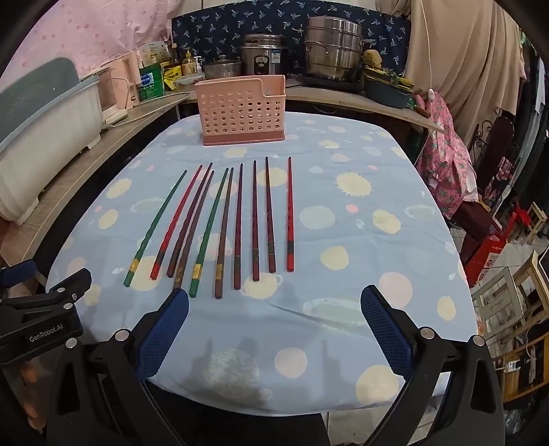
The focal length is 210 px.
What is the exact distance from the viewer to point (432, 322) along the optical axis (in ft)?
0.588

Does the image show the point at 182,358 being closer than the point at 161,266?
Yes

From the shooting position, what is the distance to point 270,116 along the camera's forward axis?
15.87 inches

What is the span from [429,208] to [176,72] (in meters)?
1.235

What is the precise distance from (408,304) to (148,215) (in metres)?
0.381

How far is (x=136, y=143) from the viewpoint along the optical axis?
1.839 feet

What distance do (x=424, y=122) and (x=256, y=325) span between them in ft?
3.088

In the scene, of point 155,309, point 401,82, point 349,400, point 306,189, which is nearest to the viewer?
point 349,400

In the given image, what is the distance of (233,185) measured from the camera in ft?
1.098

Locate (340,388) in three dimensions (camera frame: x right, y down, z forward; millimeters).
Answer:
(59, 144, 148)

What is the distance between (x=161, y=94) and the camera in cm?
68.7

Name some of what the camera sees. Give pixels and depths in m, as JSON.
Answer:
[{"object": "rice cooker", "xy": [262, 58], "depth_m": 0.750}]

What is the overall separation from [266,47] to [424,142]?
0.866m

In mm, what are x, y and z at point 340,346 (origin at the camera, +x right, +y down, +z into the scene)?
(62, 111, 176)

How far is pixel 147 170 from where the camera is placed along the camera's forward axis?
379 mm

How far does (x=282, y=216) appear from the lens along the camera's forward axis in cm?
28.9

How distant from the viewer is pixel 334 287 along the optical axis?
0.219 meters
